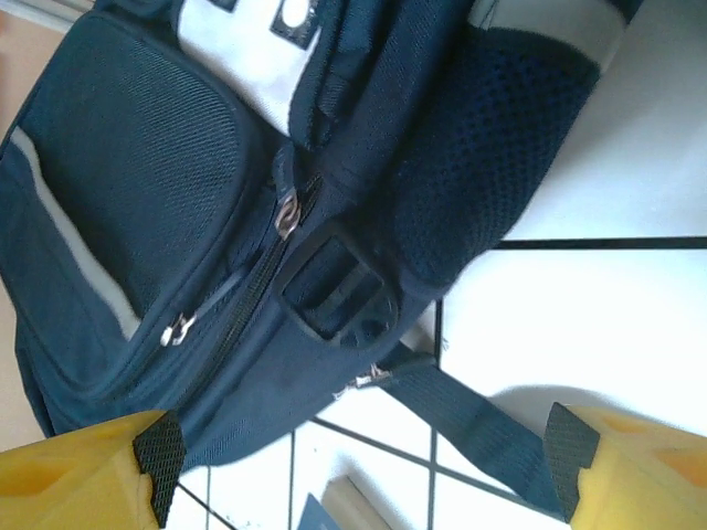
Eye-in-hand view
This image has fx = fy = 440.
Where in the image can you see a dark strap? Format: JSON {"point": [486, 425]}
